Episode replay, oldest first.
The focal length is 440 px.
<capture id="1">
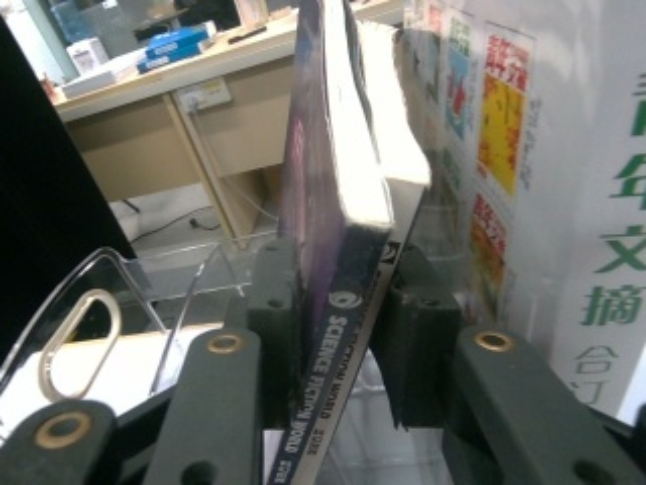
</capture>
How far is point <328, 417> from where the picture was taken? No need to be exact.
~9 cm
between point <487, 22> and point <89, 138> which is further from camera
point <89, 138>
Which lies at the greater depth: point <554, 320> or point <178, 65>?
point <178, 65>
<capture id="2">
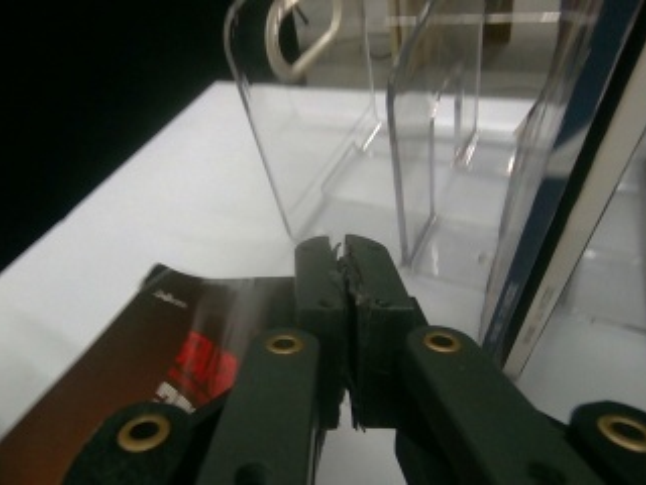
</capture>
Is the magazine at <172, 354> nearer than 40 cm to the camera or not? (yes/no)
yes
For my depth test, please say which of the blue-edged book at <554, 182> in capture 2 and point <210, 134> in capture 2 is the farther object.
point <210, 134> in capture 2
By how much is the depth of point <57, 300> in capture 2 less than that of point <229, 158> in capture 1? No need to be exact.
128 cm
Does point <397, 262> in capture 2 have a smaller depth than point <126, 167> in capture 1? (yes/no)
yes
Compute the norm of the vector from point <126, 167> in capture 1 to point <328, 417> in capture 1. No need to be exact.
~173 cm
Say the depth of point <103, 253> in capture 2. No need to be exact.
~32 cm
